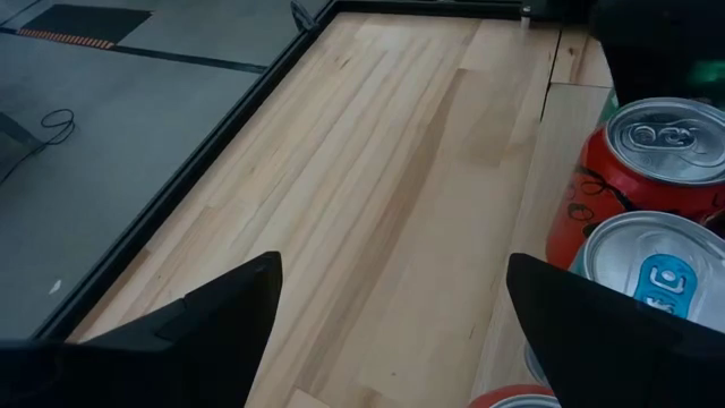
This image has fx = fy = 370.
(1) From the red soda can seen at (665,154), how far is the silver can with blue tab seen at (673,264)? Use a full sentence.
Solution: The straight-line distance between the red soda can seen at (665,154) and the silver can with blue tab seen at (673,264) is 6.4 cm.
